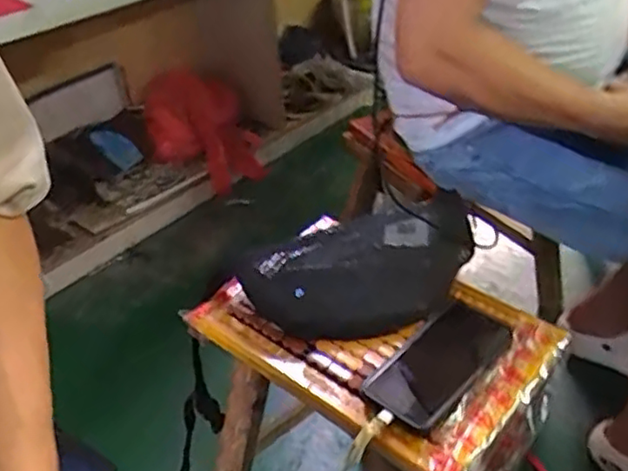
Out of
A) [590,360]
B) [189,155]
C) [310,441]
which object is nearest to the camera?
[310,441]

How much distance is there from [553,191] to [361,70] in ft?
4.316

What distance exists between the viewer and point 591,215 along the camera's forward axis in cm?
87.6

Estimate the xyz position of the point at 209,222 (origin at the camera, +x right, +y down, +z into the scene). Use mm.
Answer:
(-272, -35, 1695)

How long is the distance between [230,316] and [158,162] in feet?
3.679

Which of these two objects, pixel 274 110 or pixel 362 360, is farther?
pixel 274 110

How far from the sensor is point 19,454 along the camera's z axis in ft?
1.135

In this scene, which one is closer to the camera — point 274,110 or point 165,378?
point 165,378

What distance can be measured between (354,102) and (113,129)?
705 millimetres

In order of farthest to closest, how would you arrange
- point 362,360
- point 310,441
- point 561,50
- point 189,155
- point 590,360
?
point 189,155 → point 590,360 → point 310,441 → point 561,50 → point 362,360

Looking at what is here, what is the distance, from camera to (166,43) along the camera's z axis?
175.9 centimetres

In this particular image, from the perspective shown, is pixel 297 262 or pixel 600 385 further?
pixel 600 385

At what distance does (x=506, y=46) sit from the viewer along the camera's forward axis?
2.485ft

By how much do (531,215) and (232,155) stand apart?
3.300 feet

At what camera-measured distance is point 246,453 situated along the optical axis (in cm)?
89.7

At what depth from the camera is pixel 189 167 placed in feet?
5.782

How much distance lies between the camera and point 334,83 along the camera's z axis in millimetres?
2010

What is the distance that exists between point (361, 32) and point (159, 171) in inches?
31.68

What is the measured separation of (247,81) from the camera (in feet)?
6.210

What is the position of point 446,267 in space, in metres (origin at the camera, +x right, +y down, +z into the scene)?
(0.153, 0.037, 0.755)

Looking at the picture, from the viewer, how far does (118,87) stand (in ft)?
5.889

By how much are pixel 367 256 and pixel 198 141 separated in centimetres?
108.1

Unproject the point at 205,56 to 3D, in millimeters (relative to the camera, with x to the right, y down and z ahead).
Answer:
(-311, -513, 1874)
